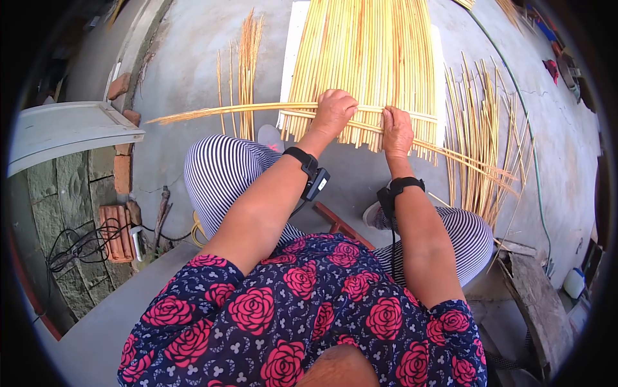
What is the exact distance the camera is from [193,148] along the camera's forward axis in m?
0.286

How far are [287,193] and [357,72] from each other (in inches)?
13.47

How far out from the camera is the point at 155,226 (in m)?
0.815

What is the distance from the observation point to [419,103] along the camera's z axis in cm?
39.8

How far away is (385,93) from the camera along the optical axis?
0.400m

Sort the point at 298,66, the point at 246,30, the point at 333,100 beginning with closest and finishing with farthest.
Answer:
the point at 333,100 → the point at 298,66 → the point at 246,30

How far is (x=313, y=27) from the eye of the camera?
1.189 ft

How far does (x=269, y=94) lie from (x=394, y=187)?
0.545 m

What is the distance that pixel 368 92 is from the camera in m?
0.403

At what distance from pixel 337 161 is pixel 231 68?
22.44 inches

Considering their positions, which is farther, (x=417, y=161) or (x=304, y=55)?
(x=417, y=161)

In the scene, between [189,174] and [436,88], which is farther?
[436,88]

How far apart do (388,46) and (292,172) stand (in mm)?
416

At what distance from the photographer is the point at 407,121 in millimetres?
364

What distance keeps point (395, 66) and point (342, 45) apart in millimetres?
143

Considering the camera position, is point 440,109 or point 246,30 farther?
point 246,30

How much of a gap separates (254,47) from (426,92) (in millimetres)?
630

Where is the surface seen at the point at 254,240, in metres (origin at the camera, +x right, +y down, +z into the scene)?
(-0.069, 0.050, 0.244)

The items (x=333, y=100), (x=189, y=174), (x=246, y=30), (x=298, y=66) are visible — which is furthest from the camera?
(x=246, y=30)

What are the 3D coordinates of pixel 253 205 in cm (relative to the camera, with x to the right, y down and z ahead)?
(-7.8, 0.7, 27.4)

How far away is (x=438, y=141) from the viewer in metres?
0.422

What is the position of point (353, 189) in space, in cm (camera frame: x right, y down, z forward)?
(16.6, -4.5, 72.0)

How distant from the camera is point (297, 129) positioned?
1.453ft
